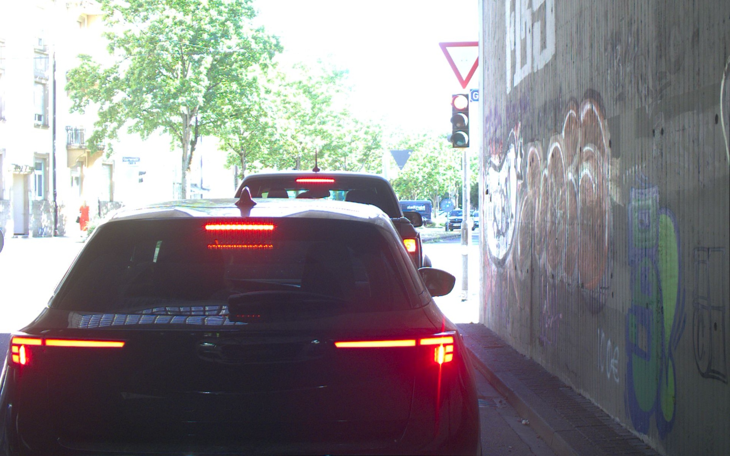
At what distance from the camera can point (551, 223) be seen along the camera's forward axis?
11.4 metres

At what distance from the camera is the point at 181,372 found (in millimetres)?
4288

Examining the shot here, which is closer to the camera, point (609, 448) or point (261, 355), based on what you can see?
point (261, 355)

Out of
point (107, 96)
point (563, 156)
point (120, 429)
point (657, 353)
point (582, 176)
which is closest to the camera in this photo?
point (120, 429)

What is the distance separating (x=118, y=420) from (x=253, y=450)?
568 mm

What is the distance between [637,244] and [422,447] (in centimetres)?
411

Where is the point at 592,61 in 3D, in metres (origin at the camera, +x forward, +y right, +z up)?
(9.60, 1.69, 1.18)

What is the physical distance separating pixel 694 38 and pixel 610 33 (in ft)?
7.00

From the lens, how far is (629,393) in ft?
27.6

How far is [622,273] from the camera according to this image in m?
8.58

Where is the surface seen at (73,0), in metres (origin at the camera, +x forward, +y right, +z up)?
(60.93, -13.54, 10.38)

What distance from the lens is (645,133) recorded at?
795 centimetres

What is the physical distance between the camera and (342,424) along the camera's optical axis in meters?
4.29

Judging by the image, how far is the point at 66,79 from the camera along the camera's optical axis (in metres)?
60.7

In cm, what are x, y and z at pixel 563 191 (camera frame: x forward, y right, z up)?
(1090, 168, 26)

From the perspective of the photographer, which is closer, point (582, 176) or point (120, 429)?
point (120, 429)

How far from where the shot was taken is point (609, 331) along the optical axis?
9.04 meters

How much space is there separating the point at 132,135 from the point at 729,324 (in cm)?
6422

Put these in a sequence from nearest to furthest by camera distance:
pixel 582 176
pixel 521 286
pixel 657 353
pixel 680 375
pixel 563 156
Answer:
pixel 680 375 < pixel 657 353 < pixel 582 176 < pixel 563 156 < pixel 521 286

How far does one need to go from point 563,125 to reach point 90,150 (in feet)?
174

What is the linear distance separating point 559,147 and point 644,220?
3127mm

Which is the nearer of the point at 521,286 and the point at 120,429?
the point at 120,429

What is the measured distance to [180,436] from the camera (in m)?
4.28
